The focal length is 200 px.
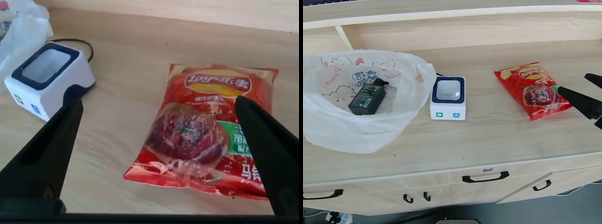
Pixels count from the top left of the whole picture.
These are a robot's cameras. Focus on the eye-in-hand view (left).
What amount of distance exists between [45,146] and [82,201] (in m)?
0.17

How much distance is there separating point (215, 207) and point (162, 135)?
9.4 centimetres

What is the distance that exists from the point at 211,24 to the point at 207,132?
13.18 inches

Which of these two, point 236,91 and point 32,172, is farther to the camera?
point 236,91

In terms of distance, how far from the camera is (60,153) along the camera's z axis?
0.09 meters

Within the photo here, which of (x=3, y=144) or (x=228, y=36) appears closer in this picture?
(x=3, y=144)

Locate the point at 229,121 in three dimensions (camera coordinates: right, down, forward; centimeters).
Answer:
(7.9, 1.0, 20.5)

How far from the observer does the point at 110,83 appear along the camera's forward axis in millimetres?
356

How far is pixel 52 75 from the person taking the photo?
289mm

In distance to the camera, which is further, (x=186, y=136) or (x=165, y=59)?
(x=165, y=59)

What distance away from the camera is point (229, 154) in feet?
0.61

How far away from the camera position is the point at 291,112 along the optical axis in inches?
11.07

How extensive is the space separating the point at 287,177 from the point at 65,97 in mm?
294

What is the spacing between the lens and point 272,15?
396 millimetres

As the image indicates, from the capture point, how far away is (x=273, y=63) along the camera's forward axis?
34.7 centimetres

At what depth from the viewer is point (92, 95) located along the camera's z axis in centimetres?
34.0

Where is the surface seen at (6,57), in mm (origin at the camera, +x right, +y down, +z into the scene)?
(-216, -82, 302)
